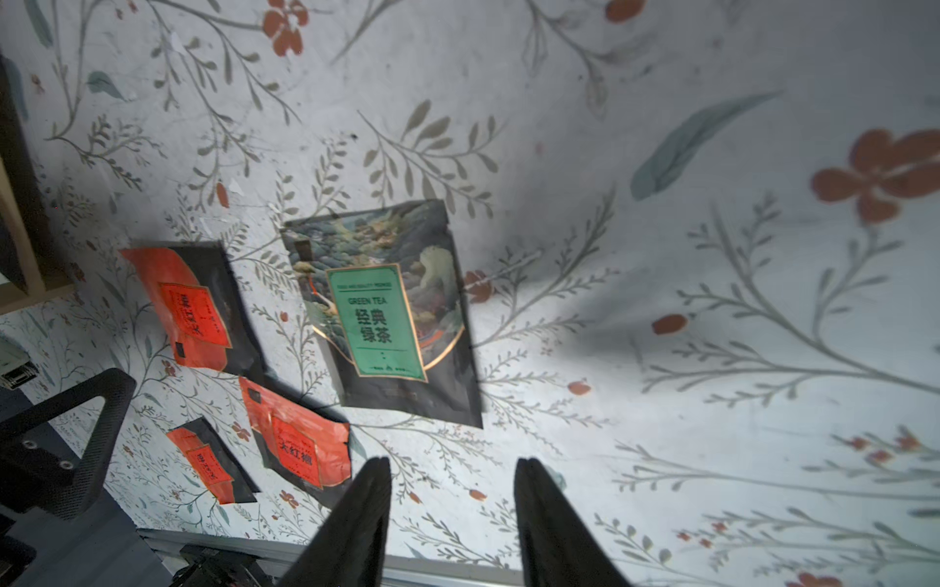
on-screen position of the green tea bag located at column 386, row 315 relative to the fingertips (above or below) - Above.
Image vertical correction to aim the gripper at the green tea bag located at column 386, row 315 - Up.
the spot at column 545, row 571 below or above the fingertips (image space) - Below.
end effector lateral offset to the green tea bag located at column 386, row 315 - Left: 3.2 cm.
